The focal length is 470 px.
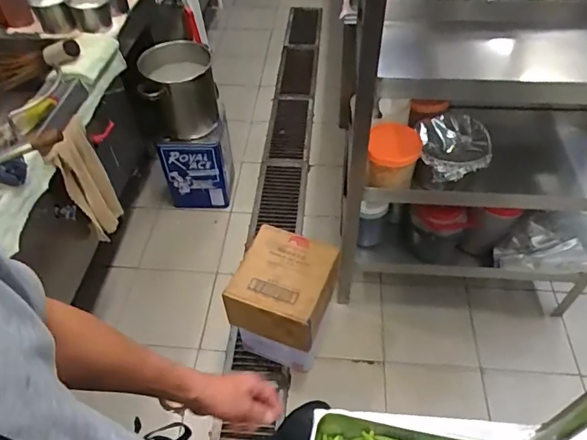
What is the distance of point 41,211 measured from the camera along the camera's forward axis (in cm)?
111.6

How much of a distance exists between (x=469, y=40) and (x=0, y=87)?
4.138ft

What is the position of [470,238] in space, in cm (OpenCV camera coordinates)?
(54.4, 5.7, 144.5)

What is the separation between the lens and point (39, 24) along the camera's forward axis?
1284mm

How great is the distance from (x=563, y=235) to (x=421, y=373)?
23.51 inches

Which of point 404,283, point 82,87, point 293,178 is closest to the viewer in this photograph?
point 82,87

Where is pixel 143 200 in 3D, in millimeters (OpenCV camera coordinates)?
(-638, -84, 2005)

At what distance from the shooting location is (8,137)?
971 millimetres

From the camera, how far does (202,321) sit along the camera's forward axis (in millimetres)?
1766

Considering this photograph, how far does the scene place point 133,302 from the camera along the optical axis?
5.937ft

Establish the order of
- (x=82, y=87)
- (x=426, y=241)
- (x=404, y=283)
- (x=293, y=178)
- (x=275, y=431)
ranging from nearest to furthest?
(x=82, y=87) → (x=275, y=431) → (x=426, y=241) → (x=404, y=283) → (x=293, y=178)

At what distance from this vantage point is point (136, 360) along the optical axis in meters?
0.580

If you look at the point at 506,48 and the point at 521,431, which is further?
the point at 506,48

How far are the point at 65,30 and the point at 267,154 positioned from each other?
3.920 feet

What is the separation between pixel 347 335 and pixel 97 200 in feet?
2.947

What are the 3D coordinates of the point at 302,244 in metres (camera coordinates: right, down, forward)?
(0.026, 0.073, 1.378)

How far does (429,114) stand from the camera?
4.177 feet

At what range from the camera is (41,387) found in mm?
281

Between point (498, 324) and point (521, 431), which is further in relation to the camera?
point (498, 324)

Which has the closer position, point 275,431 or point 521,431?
point 521,431

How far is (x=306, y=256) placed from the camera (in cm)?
136.7

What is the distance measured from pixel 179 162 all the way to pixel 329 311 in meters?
0.767

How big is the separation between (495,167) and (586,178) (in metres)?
0.277
